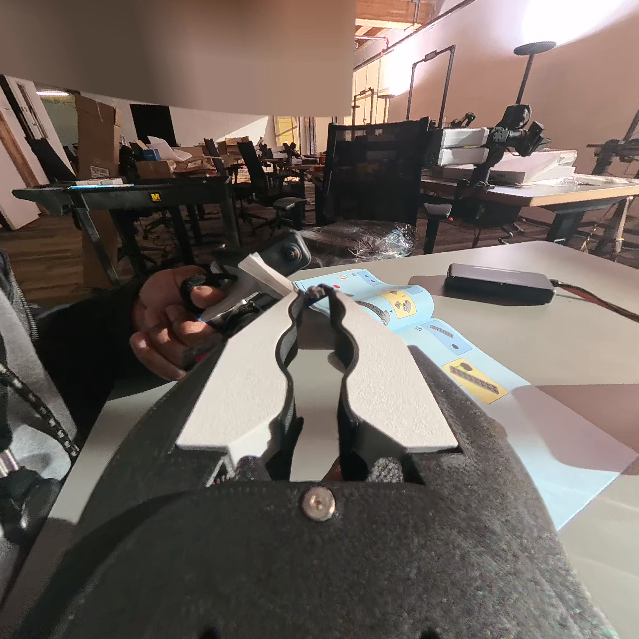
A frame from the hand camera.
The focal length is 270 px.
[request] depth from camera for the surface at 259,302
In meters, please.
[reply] 0.226
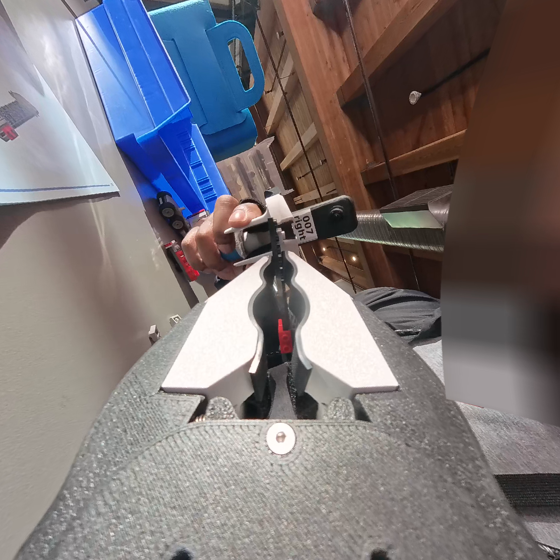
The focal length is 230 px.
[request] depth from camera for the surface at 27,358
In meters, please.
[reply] 0.084
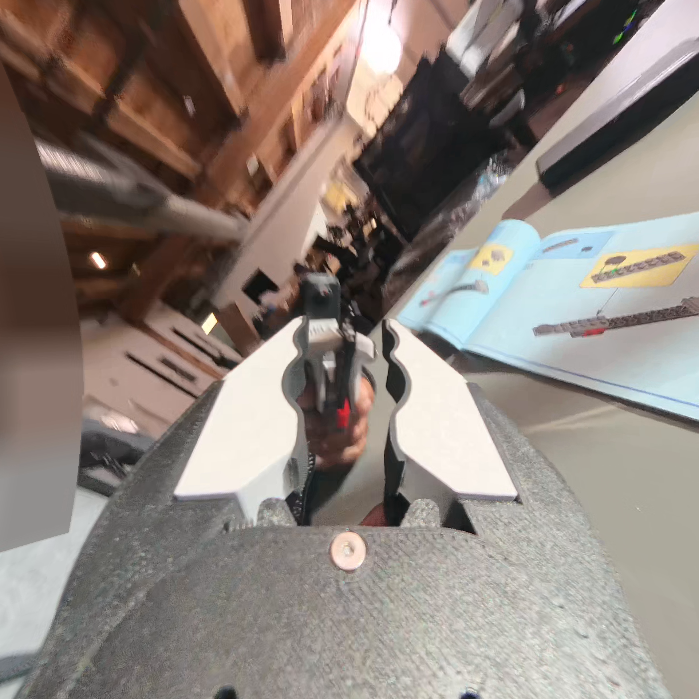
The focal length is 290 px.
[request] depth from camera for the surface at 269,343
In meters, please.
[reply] 0.111
